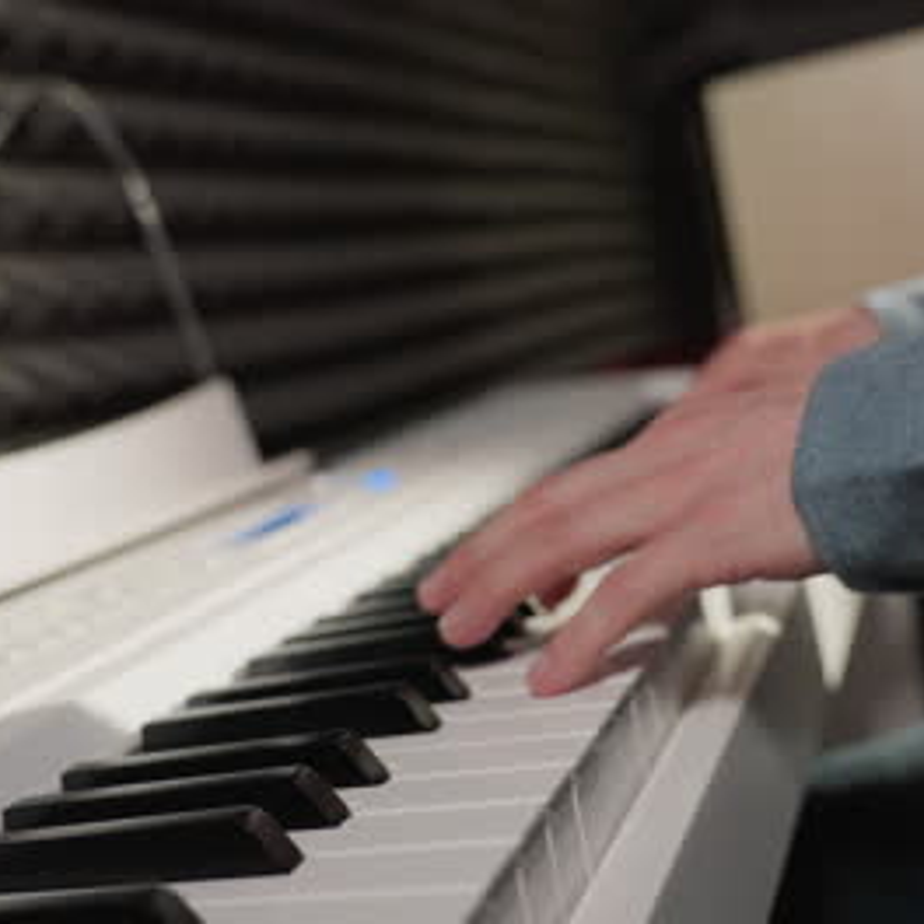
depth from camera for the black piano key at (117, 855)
Looks like 51.9 cm.
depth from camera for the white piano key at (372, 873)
Looks like 49.3 cm.
